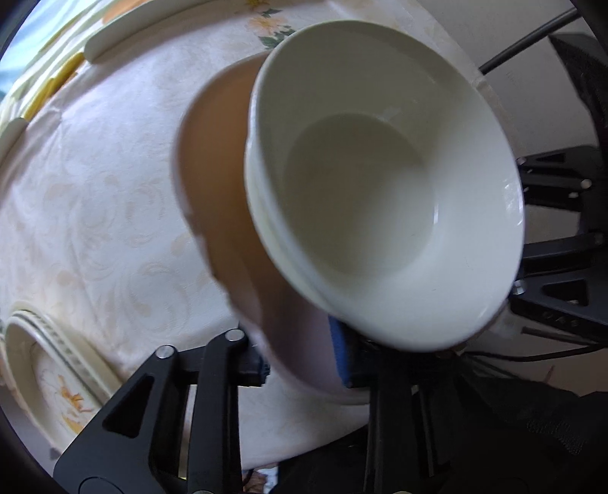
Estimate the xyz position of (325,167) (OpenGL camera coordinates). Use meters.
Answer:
(0.011, 0.034, -0.117)

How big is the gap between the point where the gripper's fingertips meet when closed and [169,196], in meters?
0.110

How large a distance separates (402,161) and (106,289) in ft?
0.727

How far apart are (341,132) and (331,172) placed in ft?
0.078

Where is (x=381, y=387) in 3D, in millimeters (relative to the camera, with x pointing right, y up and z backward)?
(23, -45, -54)

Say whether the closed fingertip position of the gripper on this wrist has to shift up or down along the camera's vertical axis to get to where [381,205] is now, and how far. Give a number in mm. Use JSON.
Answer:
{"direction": "up", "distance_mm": 50}

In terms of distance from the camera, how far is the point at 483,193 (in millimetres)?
94

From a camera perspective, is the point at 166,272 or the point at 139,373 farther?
the point at 166,272

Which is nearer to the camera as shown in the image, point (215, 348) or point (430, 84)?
point (215, 348)

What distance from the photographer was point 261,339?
0.249 ft

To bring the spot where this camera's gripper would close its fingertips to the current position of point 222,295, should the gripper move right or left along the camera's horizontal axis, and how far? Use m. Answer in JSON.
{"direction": "left", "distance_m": 0.053}

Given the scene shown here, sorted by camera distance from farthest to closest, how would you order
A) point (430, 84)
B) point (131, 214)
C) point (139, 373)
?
1. point (131, 214)
2. point (430, 84)
3. point (139, 373)

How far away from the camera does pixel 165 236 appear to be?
0.449ft

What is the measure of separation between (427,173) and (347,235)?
0.065 m

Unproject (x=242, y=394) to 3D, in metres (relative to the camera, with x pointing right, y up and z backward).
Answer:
(-0.045, -0.116, -0.135)

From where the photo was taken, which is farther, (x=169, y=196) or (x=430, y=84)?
(x=169, y=196)

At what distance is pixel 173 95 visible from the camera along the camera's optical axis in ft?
0.462

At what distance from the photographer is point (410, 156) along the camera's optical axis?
12.3 centimetres

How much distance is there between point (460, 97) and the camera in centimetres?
8.8

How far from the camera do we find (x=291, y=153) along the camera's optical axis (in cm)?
11.2

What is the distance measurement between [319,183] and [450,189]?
77 mm

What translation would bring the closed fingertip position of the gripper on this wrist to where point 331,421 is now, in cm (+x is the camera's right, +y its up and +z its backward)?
(2.2, -11.5, -1.0)

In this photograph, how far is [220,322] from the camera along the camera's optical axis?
13.8 cm

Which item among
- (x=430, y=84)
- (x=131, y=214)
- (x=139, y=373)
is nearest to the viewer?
(x=139, y=373)

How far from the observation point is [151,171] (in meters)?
0.138

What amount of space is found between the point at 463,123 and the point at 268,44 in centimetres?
17.1
